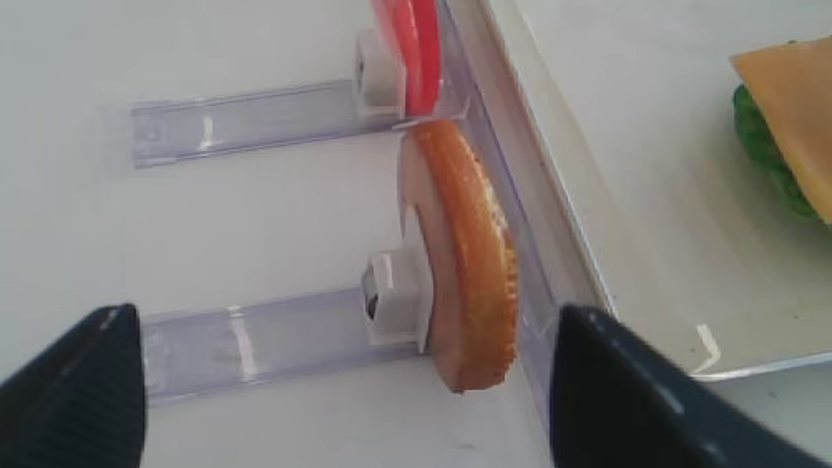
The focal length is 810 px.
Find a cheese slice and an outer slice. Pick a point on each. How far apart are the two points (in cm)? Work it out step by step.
Cheese slice: at (809, 87), depth ≈ 34.9 cm
Outer slice: at (444, 185), depth ≈ 26.2 cm
Difference across the image ≈ 17.0 cm
Depth difference = 34.9 - 26.2 = 8.7 cm
Total distance = √(difference across the image² + depth difference²) = √(17.0² + 8.7²) = 19.1 cm
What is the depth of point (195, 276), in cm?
34.5
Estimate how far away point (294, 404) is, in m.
0.31
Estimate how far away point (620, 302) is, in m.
0.34
